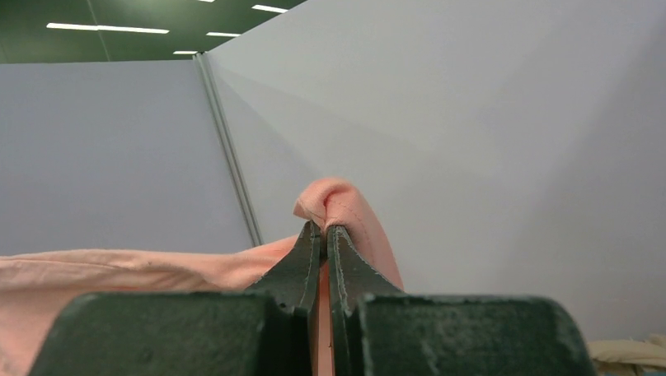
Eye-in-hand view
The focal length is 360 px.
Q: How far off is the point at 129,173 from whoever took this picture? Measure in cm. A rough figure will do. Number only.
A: 91
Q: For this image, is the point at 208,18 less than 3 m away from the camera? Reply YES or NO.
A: YES
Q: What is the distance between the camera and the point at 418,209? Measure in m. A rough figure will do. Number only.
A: 0.85
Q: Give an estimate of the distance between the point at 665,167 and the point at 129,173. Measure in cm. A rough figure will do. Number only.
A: 112
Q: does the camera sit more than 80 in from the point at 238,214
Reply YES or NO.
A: NO
